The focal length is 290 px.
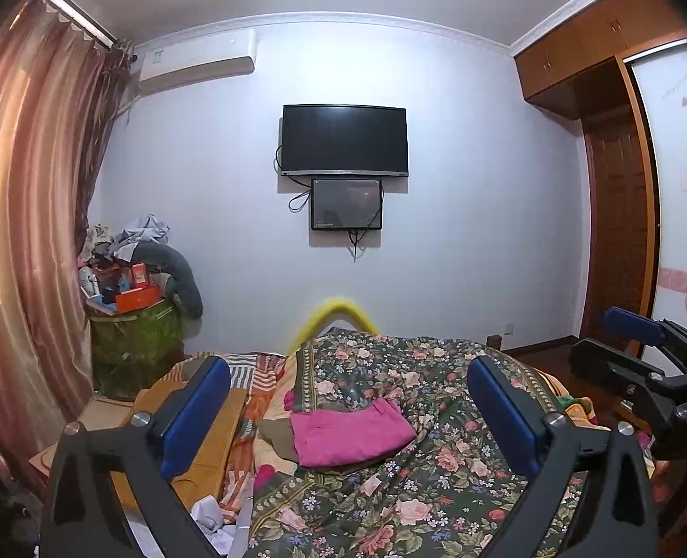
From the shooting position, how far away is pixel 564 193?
70.48 inches

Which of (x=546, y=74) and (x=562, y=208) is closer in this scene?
(x=546, y=74)

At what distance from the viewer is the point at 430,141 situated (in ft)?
5.340

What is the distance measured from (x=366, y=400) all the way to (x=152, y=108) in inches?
86.06

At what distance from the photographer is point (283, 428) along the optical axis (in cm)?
60.7

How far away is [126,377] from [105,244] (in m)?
0.838

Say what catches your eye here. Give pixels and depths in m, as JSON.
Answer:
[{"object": "pink pants", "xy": [350, 435], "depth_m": 0.562}, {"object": "floral quilt", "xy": [393, 504], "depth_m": 0.351}]

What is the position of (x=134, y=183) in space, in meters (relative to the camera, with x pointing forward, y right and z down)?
(1.491, -1.424, -0.645)

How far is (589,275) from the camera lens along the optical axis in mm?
1832

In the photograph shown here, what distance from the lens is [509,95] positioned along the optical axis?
1605 mm

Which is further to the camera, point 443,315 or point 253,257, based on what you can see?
point 443,315

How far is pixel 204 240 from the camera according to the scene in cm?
160.2

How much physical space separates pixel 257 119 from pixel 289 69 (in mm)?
412

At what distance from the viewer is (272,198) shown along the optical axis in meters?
1.608

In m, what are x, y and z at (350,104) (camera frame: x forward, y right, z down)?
(1.485, 0.037, -1.037)

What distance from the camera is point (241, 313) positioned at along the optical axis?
66.67 inches

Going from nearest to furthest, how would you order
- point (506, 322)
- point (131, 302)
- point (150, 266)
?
point (131, 302) < point (150, 266) < point (506, 322)

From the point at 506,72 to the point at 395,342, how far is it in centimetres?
225.1
